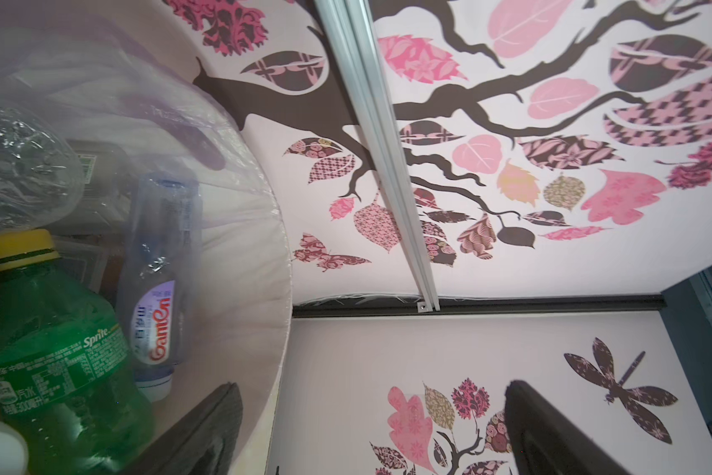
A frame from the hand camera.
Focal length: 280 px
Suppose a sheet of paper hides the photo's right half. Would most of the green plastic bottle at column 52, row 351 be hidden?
no
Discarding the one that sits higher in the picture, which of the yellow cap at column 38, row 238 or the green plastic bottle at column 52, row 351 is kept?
the green plastic bottle
